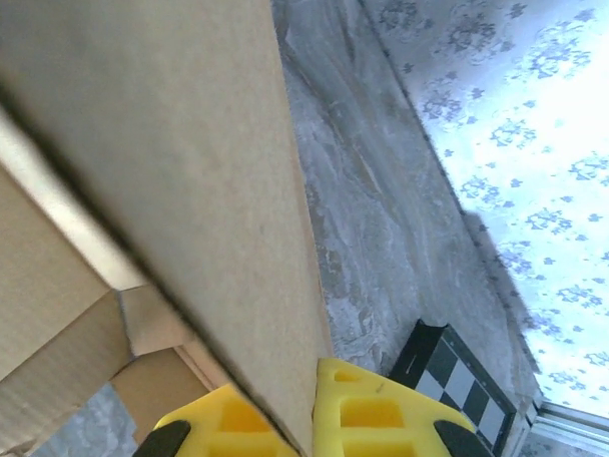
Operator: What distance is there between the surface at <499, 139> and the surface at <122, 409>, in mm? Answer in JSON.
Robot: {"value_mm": 450}
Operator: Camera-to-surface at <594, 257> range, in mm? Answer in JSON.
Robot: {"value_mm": 444}
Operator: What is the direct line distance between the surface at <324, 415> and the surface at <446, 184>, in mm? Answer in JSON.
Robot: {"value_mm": 492}
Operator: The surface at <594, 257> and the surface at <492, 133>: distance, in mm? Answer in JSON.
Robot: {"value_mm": 186}
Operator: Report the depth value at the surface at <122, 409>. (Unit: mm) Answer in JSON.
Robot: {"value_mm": 282}
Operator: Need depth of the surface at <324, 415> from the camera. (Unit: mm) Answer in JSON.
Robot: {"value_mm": 65}
